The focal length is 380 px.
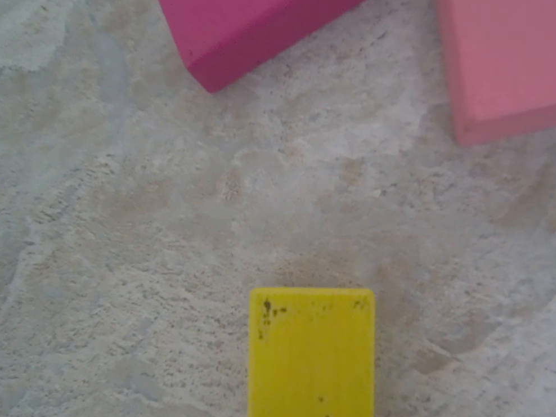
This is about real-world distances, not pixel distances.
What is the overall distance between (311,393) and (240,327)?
2.9 centimetres

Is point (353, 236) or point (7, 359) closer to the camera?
point (353, 236)

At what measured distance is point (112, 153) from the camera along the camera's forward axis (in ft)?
0.380

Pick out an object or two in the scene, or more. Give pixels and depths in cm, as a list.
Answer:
- short yellow block (309, 380): 7.5 cm

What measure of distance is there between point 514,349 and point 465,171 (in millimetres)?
40

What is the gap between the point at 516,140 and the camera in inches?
3.28

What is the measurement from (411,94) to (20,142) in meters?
0.115

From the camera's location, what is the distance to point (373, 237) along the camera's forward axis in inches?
3.55

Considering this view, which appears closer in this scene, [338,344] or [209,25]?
[338,344]

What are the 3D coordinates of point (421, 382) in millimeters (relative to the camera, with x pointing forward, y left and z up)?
(82, -34, -39)

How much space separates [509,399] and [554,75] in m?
0.064

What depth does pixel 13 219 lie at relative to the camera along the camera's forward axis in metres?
0.124

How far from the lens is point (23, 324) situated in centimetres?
11.8

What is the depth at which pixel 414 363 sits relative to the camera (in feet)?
0.272

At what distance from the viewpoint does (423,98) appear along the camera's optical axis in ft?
0.300

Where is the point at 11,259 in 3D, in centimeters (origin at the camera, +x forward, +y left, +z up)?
(12.2, 8.1, -1.5)

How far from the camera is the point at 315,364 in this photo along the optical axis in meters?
0.075
